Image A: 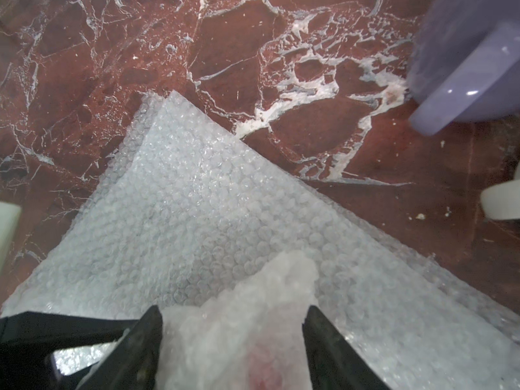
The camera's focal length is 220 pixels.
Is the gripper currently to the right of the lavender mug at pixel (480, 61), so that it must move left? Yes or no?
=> No
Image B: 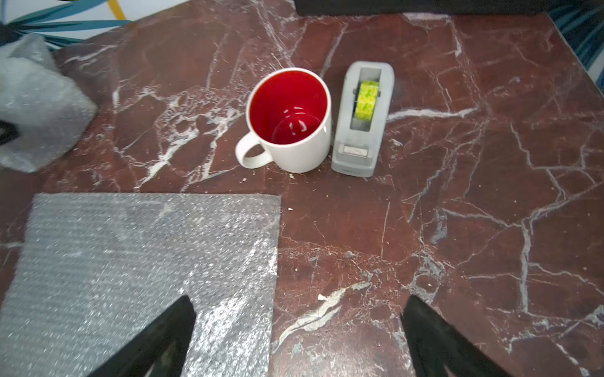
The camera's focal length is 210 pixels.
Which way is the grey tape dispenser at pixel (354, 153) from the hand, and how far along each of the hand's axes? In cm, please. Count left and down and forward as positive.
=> [-6.0, -1.6, 15.6]
